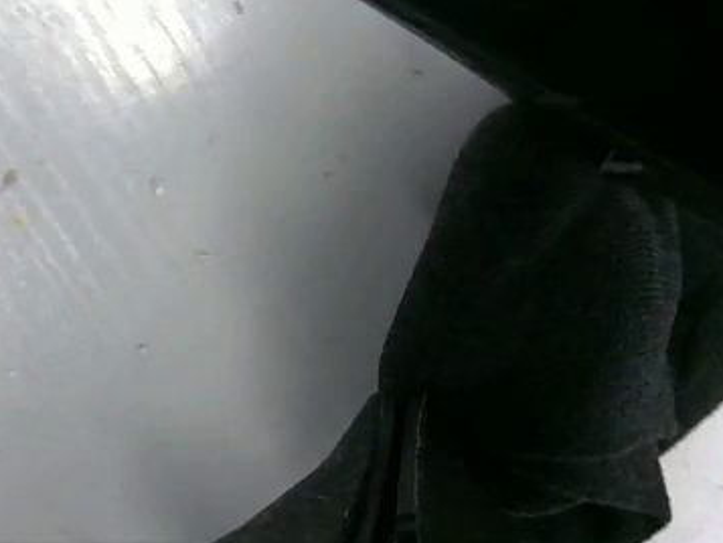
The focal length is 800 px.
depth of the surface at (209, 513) 14.8 centimeters.
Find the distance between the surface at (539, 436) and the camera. Estimated at 13.1 centimeters.
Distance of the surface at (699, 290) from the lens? The depth is 15.0 centimeters.
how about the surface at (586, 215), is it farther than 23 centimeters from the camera no
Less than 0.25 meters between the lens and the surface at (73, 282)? yes
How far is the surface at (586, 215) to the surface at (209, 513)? Roughly 8.6 centimeters.
